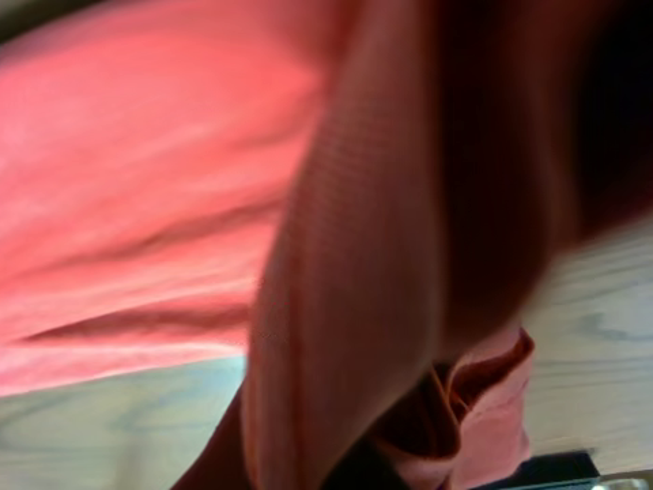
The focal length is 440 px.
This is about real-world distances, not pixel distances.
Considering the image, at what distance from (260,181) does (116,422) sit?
22.9 cm

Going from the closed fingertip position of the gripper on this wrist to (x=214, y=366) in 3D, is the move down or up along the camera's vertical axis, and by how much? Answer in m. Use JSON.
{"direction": "down", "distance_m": 0.040}

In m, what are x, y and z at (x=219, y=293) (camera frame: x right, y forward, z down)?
(-0.052, 0.210, 0.023)

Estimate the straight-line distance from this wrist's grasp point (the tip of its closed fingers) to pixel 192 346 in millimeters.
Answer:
154

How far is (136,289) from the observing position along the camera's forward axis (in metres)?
0.197

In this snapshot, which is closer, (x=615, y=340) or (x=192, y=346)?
(x=192, y=346)

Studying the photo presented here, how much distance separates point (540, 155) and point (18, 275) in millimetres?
229

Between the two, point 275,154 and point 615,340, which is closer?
point 275,154

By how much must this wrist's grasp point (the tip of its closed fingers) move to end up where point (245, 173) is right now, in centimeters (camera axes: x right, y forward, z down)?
(-2.2, 7.4, -6.2)

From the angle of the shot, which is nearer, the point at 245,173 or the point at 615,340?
the point at 245,173

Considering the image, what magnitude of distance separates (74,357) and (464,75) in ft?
0.758

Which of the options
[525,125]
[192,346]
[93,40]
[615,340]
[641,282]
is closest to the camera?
[93,40]

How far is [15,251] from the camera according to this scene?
174 mm

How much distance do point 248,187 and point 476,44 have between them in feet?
0.316

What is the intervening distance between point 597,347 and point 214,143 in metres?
0.274

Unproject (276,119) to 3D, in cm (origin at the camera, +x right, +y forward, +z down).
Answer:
(-1.8, 15.6, -4.5)

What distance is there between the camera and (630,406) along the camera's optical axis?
357 millimetres

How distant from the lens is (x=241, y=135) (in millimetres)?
157

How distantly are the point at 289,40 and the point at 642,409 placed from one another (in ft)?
1.277

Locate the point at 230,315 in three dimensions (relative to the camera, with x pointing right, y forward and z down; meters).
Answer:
(-0.050, 0.224, 0.036)

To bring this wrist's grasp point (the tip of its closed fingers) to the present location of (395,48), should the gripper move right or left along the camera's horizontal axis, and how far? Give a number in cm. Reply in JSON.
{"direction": "right", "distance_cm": 3.1}

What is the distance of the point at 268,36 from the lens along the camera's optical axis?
0.138 m

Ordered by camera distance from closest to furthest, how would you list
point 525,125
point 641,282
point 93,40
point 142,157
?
point 93,40 → point 142,157 → point 525,125 → point 641,282

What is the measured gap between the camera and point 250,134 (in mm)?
158

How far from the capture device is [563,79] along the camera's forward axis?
172 mm

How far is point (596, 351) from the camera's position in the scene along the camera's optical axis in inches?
11.80

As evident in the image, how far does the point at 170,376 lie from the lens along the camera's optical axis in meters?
0.266
